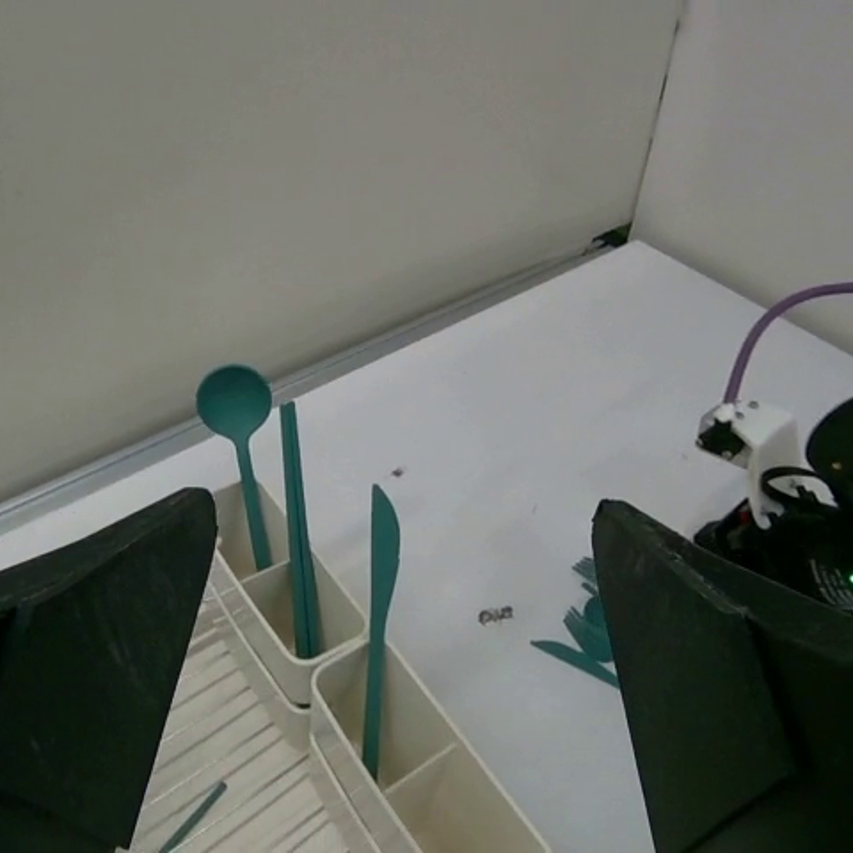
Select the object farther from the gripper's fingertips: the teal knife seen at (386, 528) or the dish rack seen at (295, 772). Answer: dish rack
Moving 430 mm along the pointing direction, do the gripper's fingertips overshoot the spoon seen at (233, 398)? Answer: yes
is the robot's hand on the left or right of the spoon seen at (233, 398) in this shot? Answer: right
